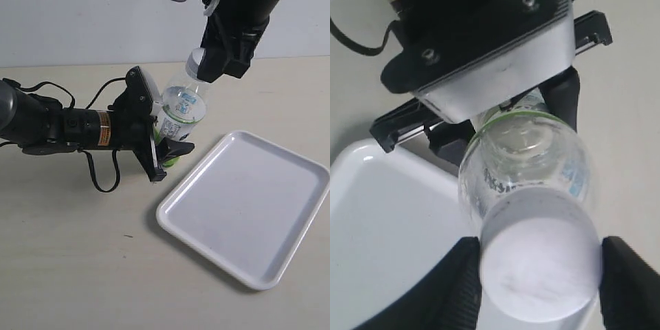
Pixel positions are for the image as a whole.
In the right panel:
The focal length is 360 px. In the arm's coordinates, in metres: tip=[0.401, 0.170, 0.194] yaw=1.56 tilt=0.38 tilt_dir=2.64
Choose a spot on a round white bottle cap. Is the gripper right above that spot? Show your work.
Round white bottle cap: pixel (538, 266)
Going straight down, the gripper lands at: (490, 194)
Offset right in the image ~ -0.007 m, ignoring height (the point only appears right of the landing spot because of the viewpoint)
Offset up in the image ~ 0.007 m, ignoring height (the point only appears below the landing spot because of the viewpoint)
Image right, in the arm's axes = (cos(yaw), sin(yaw)) = (cos(1.56), sin(1.56)) = (0.011, 1.000)
Image up, in the arm's axes = (-sin(yaw), cos(yaw)) = (-1.000, 0.011)
Move = offset right * image right + offset up * image up = -0.007 * (0.011, 1.000) + 0.007 * (-1.000, 0.011) = (-0.007, -0.007) m
Goal = tip + move = (0.401, 0.170) + (-0.007, -0.007) = (0.394, 0.163) m
Length of the move = sqrt((-0.007)**2 + (-0.007)**2) = 0.010 m
Lined up (within 0.02 m)? 0.010 < 0.02, so yes
